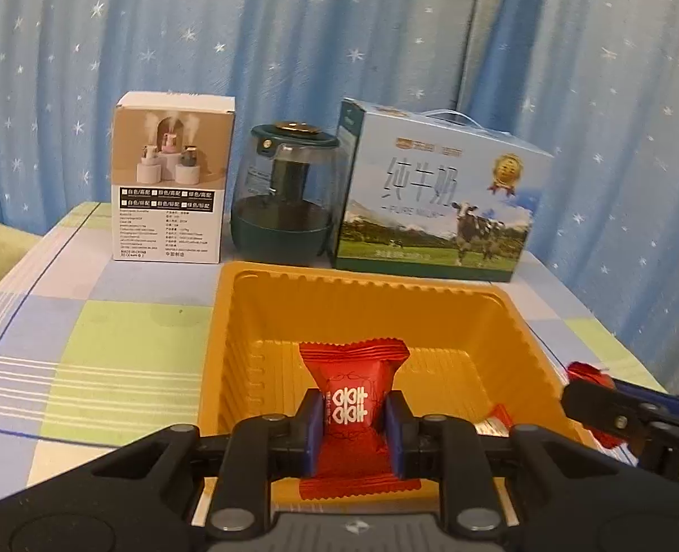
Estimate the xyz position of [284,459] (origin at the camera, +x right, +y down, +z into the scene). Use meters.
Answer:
(-0.013, 0.042, 0.091)

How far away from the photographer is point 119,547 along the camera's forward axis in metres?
0.047

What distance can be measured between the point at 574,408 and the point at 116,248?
18.94 inches

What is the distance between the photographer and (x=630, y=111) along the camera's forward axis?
62.1 centimetres

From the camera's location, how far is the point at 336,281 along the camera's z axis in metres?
0.368

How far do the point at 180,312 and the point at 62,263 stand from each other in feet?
0.604

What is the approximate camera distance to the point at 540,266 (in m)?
0.696

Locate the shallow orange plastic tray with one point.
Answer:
(249, 335)

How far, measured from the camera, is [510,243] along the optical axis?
0.565 meters

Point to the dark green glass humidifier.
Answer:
[286, 194]

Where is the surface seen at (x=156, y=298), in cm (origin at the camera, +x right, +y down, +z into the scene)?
(-19.1, 2.2, 41.1)

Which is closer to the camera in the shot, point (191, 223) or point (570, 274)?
point (191, 223)

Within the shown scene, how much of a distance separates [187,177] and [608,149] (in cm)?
73.1

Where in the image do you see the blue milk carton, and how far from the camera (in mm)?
(439, 194), 509 mm

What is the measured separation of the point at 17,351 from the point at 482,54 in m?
0.742

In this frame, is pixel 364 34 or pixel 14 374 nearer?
pixel 14 374

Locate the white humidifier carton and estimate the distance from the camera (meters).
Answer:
(173, 183), 0.435 meters

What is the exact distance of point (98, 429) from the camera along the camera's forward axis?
10.29 inches

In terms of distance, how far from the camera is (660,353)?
0.912m

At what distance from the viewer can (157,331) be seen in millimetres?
368

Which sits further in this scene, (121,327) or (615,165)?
(615,165)
